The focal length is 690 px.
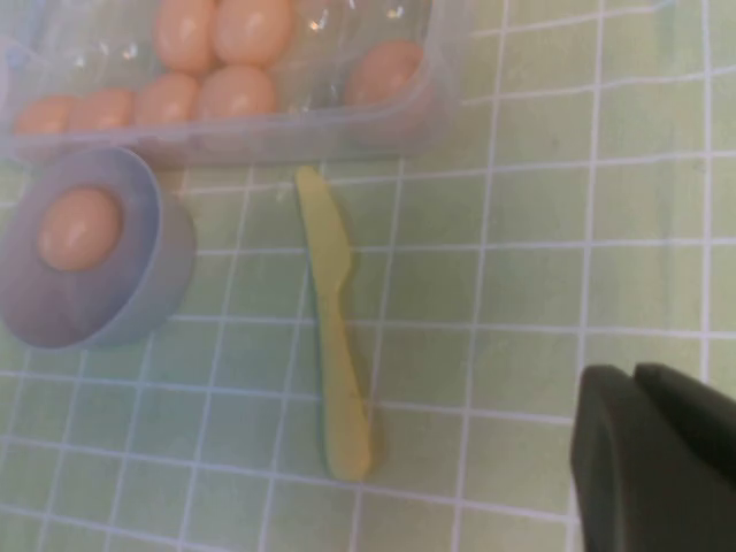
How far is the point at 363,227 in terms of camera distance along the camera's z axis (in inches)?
14.42

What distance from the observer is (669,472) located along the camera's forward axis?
8.0 cm

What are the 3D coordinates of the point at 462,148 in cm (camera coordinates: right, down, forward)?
(5.3, -6.9, 35.3)

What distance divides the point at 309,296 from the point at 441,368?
0.083m

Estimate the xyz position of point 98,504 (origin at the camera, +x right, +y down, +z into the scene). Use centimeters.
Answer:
(-14.5, 12.3, 39.0)

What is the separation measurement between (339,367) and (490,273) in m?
0.087

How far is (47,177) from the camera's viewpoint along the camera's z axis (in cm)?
41.7

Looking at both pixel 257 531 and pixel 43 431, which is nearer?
pixel 257 531

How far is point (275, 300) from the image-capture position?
1.235 ft

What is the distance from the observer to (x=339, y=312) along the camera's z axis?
0.355 meters

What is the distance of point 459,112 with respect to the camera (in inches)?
14.06

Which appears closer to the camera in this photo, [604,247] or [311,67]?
[604,247]

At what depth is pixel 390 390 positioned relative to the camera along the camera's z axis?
13.21 inches

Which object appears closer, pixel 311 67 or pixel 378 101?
pixel 378 101

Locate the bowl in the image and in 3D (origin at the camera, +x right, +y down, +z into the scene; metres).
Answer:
[161, 276], at (-0.105, -0.004, 0.371)

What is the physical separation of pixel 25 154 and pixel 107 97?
0.203ft

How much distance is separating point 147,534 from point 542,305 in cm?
23.7

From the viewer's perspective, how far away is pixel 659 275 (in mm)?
296
